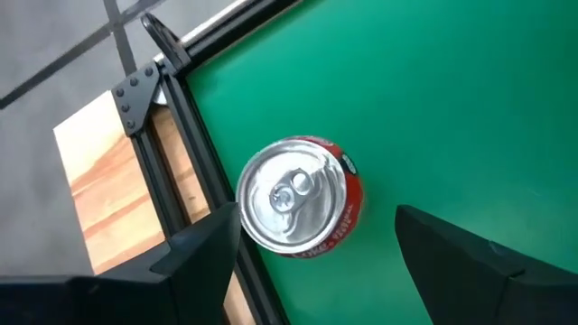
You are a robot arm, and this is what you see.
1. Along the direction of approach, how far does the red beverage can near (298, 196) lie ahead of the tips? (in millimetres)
25 mm.
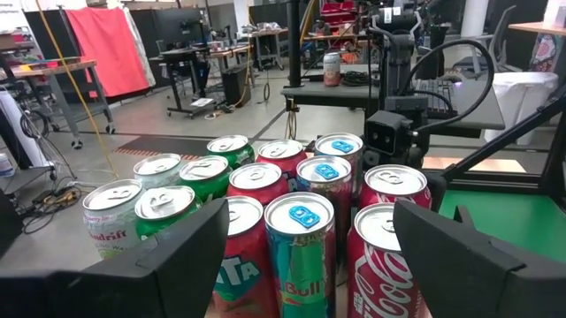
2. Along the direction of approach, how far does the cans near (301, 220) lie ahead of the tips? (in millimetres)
81 mm.
